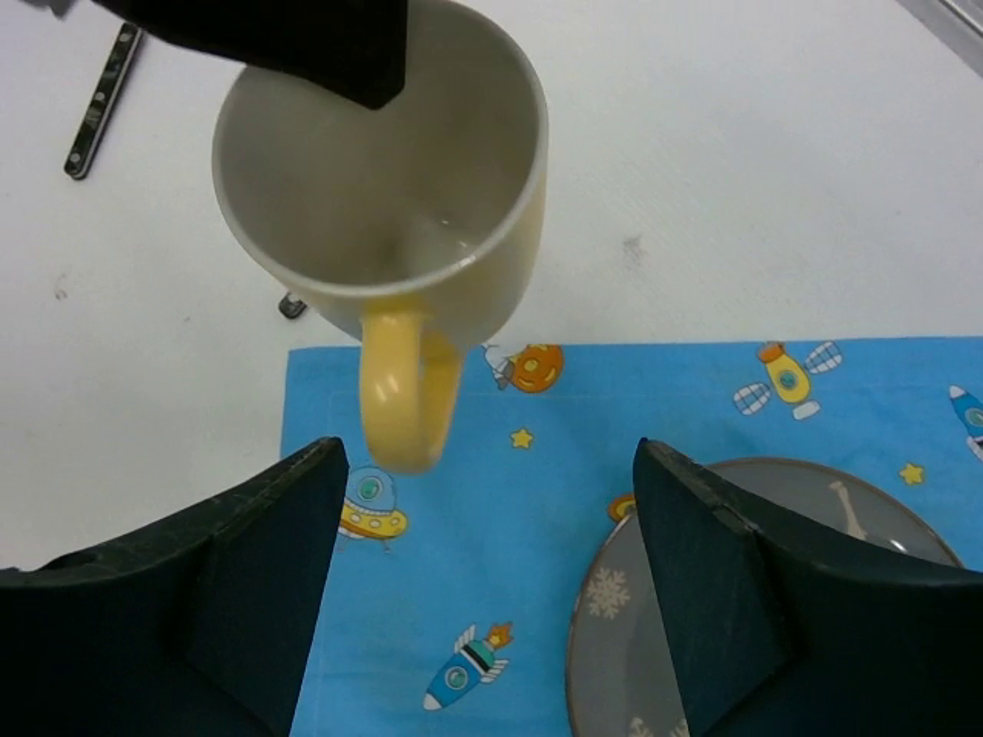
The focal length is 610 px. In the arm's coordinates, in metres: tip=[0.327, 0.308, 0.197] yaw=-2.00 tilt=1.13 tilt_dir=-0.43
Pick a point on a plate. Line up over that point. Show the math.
Plate: pixel (862, 508)
Spot straight below the gripper: (495, 497)
Offset right in the picture ≈ 0.190 m
Offset up in the picture ≈ -0.009 m
Picture right, in the arm's axes = (cos(yaw), sin(yaw)) = (cos(-2.00), sin(-2.00)) = (-0.416, -0.909)
Picture up, in the arm's axes = (-sin(yaw), cos(yaw)) = (0.909, -0.416)
Move = offset right × picture right + offset up × picture up = 0.190 × (-0.416, -0.909) + (-0.009) × (0.909, -0.416) = (-0.087, -0.169) m
Goal = tip + move = (0.327, 0.308) + (-0.087, -0.169) = (0.240, 0.139) m
Length of the move = √((-0.087)² + (-0.169)²) = 0.190 m
Lined up already (within 0.02 m)? 0.190 ≥ 0.02, so no
